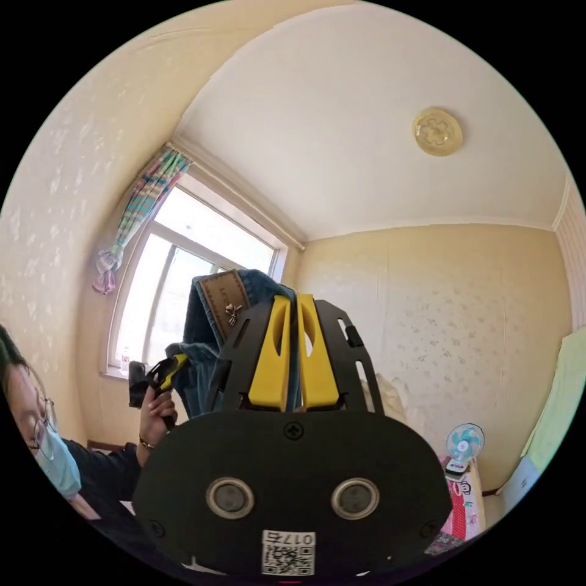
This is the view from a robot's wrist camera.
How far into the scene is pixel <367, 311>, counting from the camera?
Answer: 1804 mm.
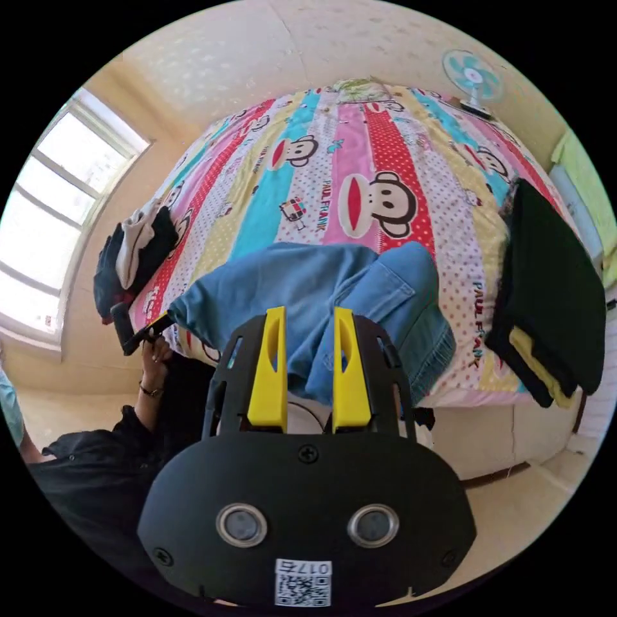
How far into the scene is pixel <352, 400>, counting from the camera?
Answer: 64 mm.
